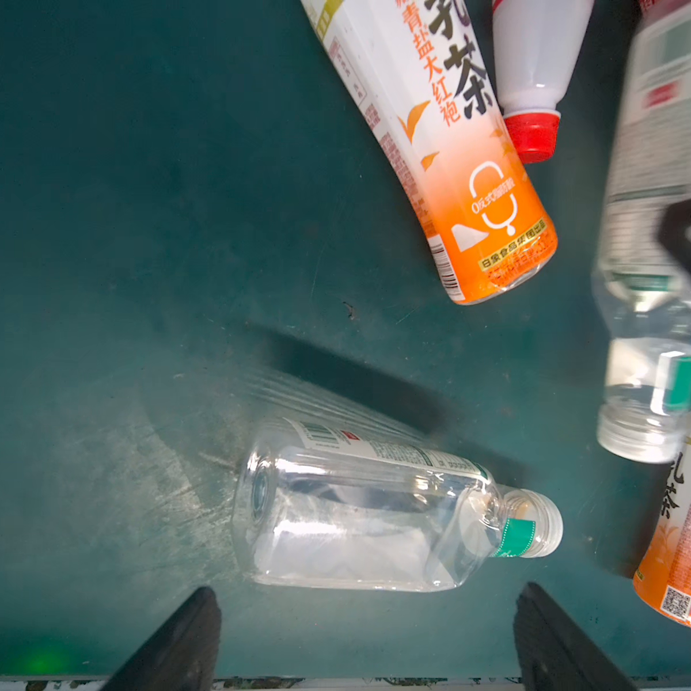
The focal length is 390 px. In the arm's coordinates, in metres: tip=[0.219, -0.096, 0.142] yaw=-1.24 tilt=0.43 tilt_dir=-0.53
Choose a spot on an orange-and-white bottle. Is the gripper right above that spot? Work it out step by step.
Orange-and-white bottle: pixel (401, 49)
Spot straight below the gripper: (306, 468)
Gap right in the image ≈ 0.045 m
Gap up in the image ≈ 0.155 m
Image right, in the arm's axes = (cos(yaw), sin(yaw)) = (cos(-1.24), sin(-1.24)) = (0.325, -0.946)
Image up, in the arm's axes = (-sin(yaw), cos(yaw)) = (0.946, 0.325)
Move = gap right · image right + gap up · image up = 0.045 · (0.325, -0.946) + 0.155 · (0.946, 0.325) = (0.161, 0.008) m
Target = tip + move = (0.219, -0.096) + (0.161, 0.008) = (0.380, -0.088) m
Length of the move = √(0.161² + 0.008²) = 0.161 m
Lined up (within 0.02 m)? 0.161 ≥ 0.02, so no
